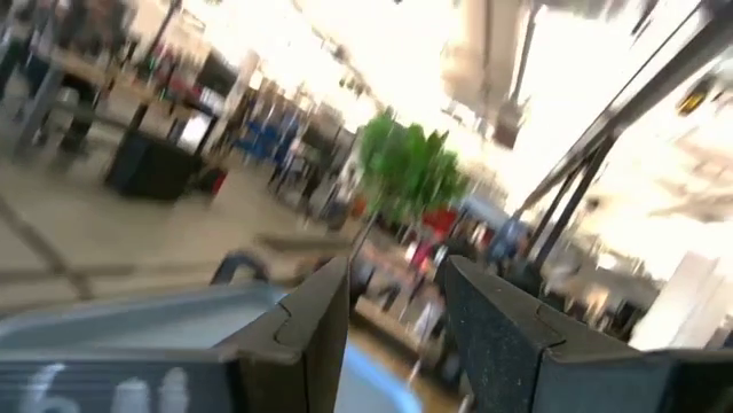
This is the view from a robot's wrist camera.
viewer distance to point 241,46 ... 427.1 cm
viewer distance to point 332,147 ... 536.3 cm
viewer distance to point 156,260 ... 243.1 cm
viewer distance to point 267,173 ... 540.3 cm
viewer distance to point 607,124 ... 279.8 cm
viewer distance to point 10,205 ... 212.0 cm
